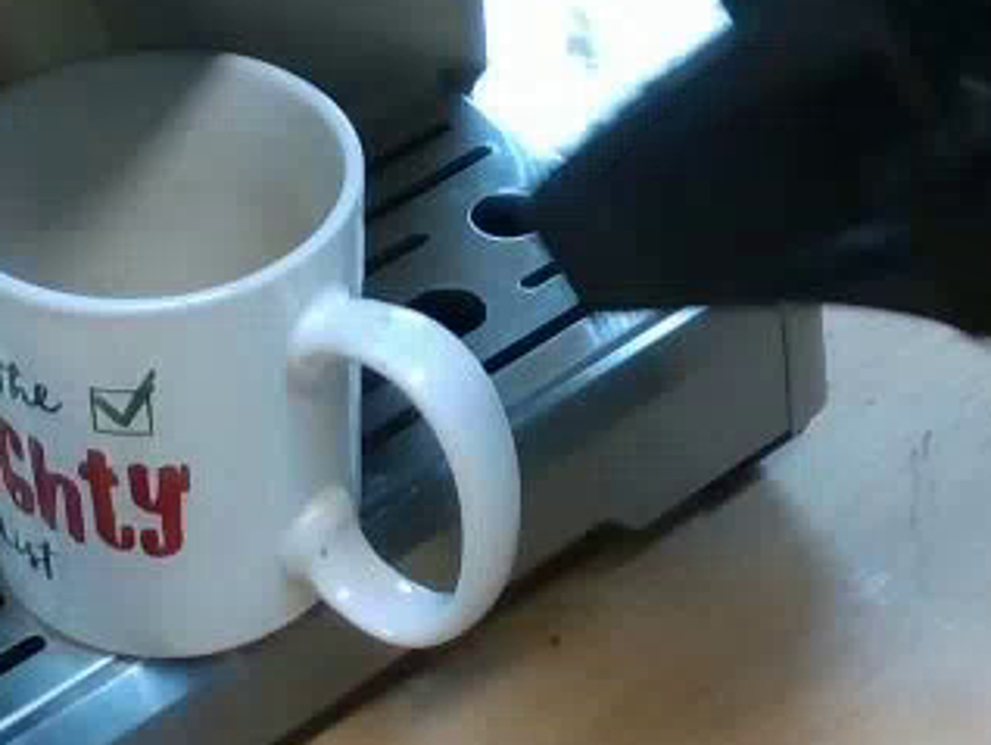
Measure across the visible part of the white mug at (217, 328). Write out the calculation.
Physical size ≈ 11.7 cm
Opposite edges: (167, 55), (274, 631)
Size in the image = √((274 − 167)² + (631 − 55)²) = 586 px
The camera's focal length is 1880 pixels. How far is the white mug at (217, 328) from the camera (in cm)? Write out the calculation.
Depth = focal length × physical size ÷ size in the image = 1880 × 11.7 ÷ 586 = 37.5 cm
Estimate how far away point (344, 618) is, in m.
0.404
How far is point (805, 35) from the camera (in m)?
0.222
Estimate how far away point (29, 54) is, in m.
0.420
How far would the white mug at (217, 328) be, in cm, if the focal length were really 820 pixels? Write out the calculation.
Depth = focal length × physical size ÷ size in the image = 820 × 11.7 ÷ 586 = 16.4 cm
